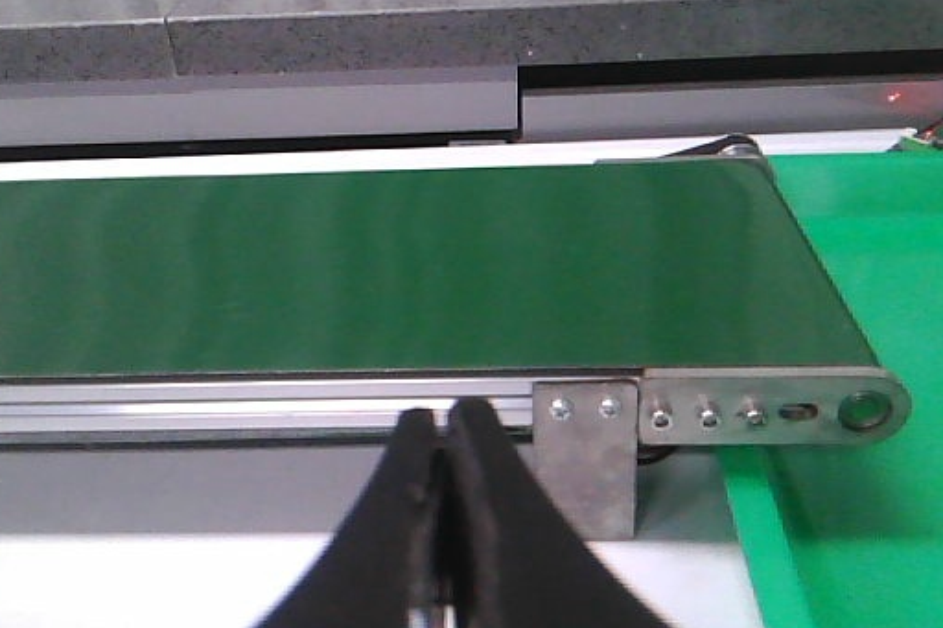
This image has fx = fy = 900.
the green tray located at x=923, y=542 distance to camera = 30.5cm
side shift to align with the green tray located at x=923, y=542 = 15.7cm right
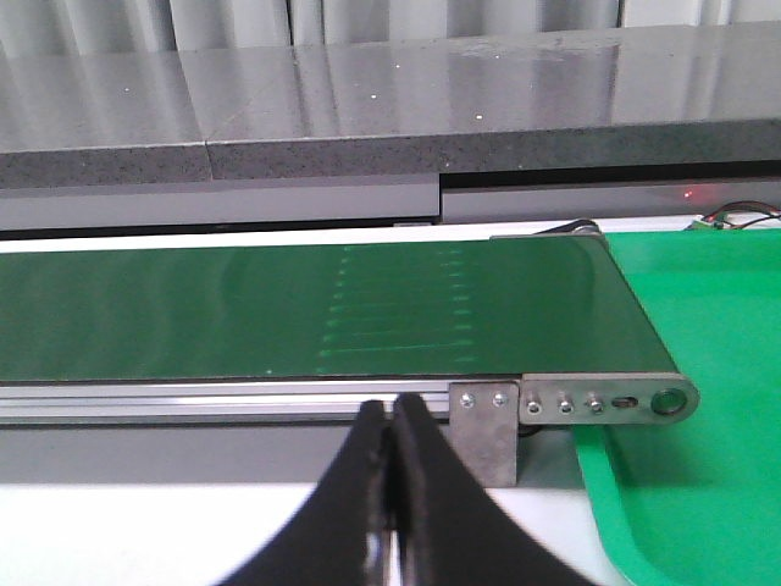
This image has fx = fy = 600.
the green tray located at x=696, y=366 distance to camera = 38.9cm
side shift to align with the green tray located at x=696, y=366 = 19.4cm right
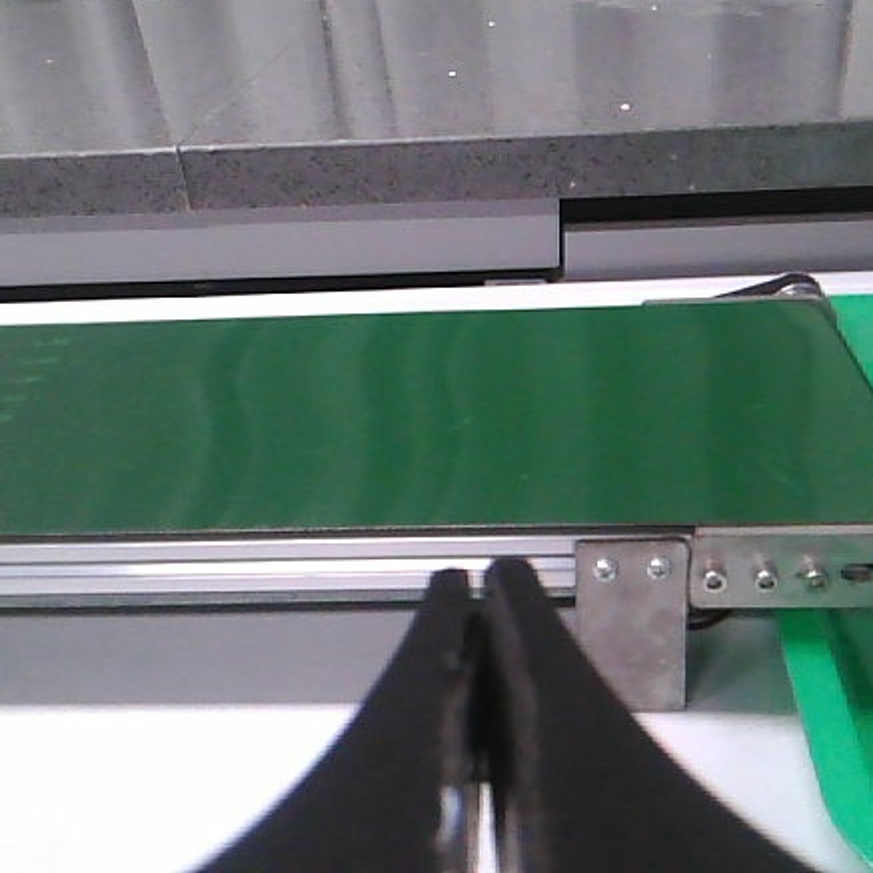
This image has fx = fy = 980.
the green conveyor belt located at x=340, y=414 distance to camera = 35.5cm
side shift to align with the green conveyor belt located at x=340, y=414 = 5.3cm left
